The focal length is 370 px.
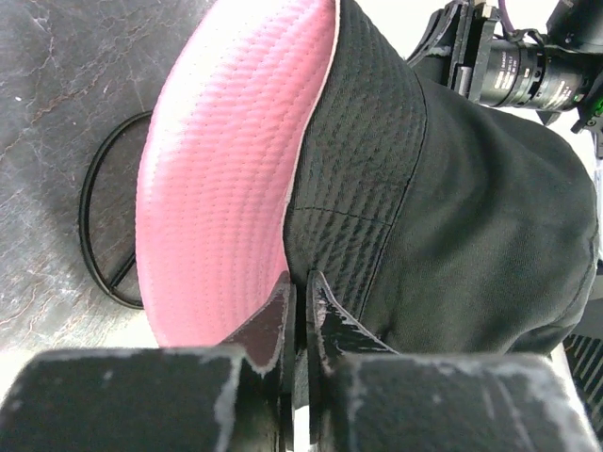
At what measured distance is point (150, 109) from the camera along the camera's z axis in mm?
247

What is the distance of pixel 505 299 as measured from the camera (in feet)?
0.59

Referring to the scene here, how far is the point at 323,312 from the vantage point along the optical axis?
0.315 ft

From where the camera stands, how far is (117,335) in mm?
246

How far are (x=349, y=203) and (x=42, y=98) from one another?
15.9 centimetres

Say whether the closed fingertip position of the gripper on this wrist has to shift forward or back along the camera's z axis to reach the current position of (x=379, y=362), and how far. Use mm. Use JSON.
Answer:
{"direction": "back", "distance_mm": 116}

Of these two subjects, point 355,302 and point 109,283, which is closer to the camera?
point 355,302

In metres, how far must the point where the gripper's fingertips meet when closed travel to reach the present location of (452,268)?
0.08

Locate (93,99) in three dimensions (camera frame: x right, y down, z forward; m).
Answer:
(-0.121, -0.071, 0.205)

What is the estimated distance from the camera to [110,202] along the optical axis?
0.742 feet

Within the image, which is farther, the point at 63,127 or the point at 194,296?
the point at 63,127

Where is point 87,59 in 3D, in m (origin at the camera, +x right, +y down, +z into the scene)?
(-0.120, -0.090, 0.198)

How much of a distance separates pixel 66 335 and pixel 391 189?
0.650 ft

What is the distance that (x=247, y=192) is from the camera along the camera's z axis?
0.14m

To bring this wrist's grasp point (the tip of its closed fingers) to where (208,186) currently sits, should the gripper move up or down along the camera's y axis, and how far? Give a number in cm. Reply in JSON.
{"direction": "up", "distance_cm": 3.3}

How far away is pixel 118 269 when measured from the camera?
0.24m

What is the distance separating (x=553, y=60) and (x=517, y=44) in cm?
3.3

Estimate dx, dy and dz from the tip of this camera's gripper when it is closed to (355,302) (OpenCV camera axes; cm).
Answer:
(2.4, 1.5, 1.3)

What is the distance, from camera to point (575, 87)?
319 mm

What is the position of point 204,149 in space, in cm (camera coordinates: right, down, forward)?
(-3.7, -2.7, 13.2)

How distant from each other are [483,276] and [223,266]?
125mm

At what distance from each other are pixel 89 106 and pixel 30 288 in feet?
0.34

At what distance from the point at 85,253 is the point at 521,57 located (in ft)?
1.19

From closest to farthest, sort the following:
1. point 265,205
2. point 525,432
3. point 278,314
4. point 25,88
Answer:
point 525,432 → point 278,314 → point 265,205 → point 25,88

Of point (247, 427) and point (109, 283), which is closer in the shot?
point (247, 427)

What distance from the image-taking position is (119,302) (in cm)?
24.1

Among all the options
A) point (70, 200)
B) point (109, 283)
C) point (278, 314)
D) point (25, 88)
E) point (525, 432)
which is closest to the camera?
point (525, 432)
